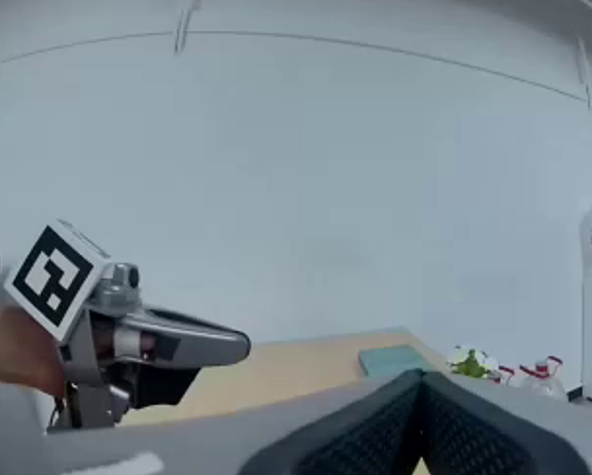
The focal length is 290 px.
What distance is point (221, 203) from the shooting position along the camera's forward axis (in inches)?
49.41

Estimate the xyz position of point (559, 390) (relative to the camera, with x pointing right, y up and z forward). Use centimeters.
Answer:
(105.0, -69.9, 82.9)

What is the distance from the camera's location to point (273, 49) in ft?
4.198

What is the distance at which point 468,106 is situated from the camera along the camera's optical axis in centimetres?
123.9

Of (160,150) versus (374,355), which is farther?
(160,150)

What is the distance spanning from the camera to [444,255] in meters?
1.208

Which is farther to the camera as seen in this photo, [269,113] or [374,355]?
[269,113]

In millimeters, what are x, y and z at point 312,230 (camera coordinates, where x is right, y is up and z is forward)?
(65, 28, 1233)

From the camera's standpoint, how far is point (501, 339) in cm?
118.1

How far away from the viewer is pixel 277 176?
1248mm

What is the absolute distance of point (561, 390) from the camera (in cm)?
83.2

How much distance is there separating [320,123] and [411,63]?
1.879 ft

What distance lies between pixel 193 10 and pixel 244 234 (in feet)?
3.641

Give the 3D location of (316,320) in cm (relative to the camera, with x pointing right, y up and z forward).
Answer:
(7.2, -33.7, 121.8)

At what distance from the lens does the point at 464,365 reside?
445 millimetres

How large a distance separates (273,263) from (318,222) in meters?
0.242

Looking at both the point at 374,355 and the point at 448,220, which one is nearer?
the point at 374,355

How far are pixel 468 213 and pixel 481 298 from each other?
433 mm

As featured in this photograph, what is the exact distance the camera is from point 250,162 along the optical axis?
4.120ft

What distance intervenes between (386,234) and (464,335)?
0.624 m

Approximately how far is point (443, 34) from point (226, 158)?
49.86 inches
